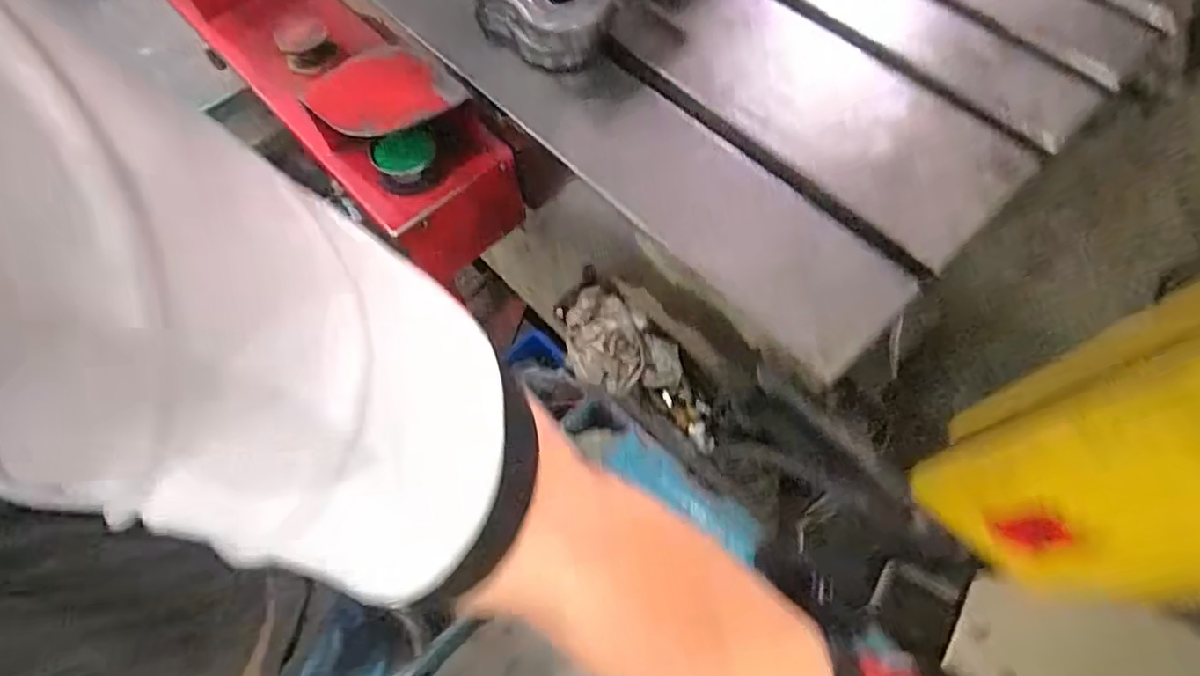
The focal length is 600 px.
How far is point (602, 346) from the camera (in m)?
0.656
